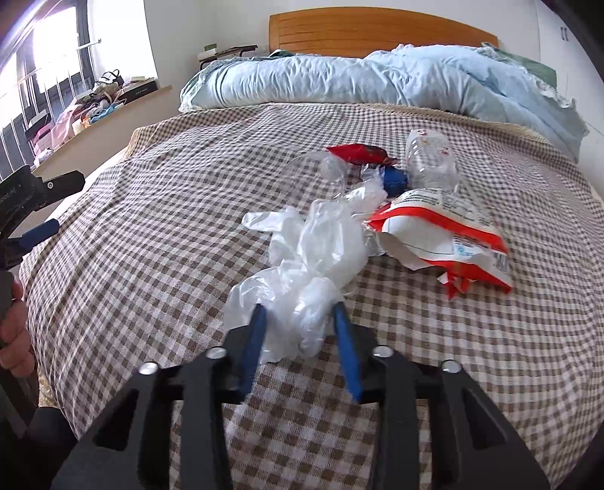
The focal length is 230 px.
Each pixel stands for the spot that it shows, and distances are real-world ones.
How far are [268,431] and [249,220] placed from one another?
0.166 meters

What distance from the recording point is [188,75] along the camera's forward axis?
1.270 metres

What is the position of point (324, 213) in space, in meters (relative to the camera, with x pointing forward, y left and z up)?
(0.167, -0.017, 0.027)

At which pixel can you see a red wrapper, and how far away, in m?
(359, 152), 0.259 m

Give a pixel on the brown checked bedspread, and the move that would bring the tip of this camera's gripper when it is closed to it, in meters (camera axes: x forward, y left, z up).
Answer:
[150, 234], offset (0.079, 0.158, 0.053)

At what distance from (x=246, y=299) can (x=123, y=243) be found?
0.624ft

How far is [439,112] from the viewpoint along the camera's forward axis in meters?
0.414

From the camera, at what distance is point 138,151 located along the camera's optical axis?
1.645 ft

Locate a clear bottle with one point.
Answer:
(430, 161)

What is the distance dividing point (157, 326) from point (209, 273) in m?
0.057

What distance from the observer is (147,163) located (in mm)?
355

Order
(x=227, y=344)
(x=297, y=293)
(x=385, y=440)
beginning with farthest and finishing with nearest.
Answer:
(x=297, y=293) > (x=227, y=344) > (x=385, y=440)

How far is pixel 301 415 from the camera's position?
10.0cm

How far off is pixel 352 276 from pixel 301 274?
0.133 feet

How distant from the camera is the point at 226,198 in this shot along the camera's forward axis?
9.52 inches

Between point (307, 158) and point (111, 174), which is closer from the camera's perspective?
point (307, 158)

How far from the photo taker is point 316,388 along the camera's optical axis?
108 millimetres

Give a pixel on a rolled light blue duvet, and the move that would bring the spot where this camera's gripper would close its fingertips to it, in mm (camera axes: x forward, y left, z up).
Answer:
(377, 78), offset (325, -197, 476)

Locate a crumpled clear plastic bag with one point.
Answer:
(324, 245)

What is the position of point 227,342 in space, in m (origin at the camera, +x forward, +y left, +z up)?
(0.084, 0.029, -0.036)

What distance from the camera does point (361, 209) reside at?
19.0 centimetres

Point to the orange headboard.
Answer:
(377,29)

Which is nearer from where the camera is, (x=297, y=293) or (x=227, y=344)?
(x=227, y=344)
